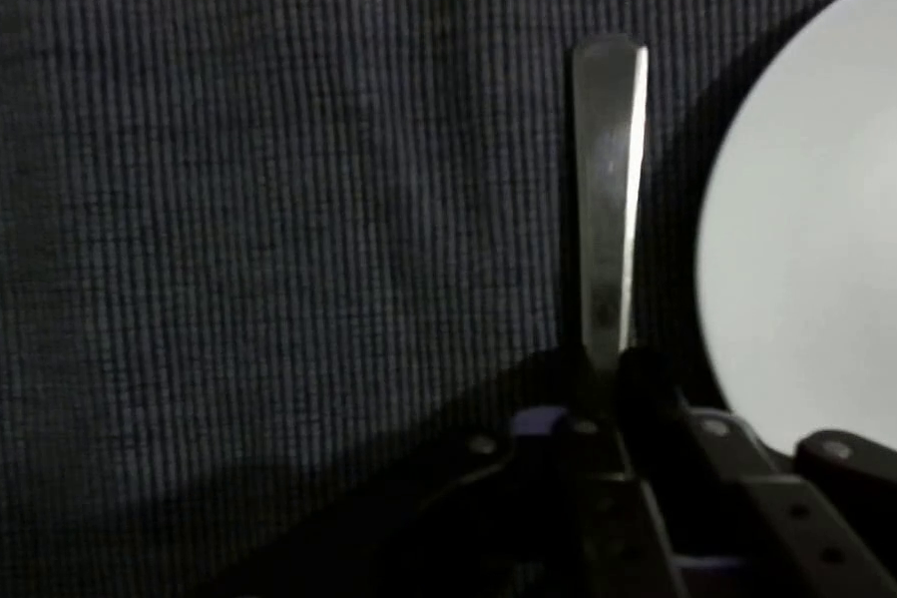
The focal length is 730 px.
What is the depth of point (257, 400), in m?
0.174
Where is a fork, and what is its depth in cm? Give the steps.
Position in the image: (609, 182)
Edges: (608, 35), (608, 371)
Apparent size = 371 − 35 = 336 px
Actual size ≈ 7.6 cm
Depth = focal length × actual size ÷ apparent size = 730 × 7.6 ÷ 336 = 16.5 cm
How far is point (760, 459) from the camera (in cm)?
12.0
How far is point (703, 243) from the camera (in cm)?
15.9
